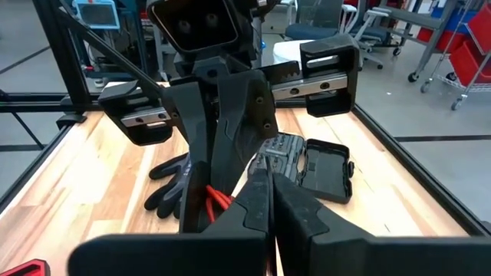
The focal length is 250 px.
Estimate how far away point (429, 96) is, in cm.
276.3
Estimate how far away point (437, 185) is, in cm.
45.3
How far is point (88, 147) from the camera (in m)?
0.512
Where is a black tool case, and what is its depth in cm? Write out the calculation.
Pixel: (326, 175)
Endpoints: (304, 166), (351, 176)
Span in the image = sqrt((351 - 304)**2 + (176 - 166)**2) = 48 px
True span ~ 8.7 cm
Depth = focal length * true span / span in the image = 250 * 8.7 / 48 = 45.3 cm
